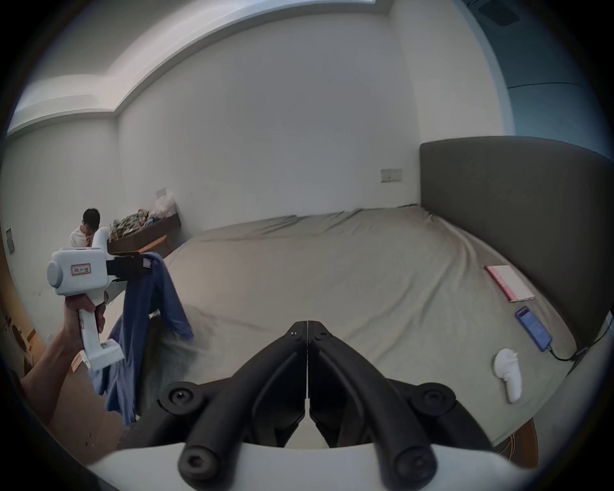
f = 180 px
Estimate depth: the surface at (316, 282). (in feet)
2.0
Estimate depth: the surface at (216, 238). (in feet)
4.2
Estimate depth: the surface at (196, 178). (in feet)
4.6
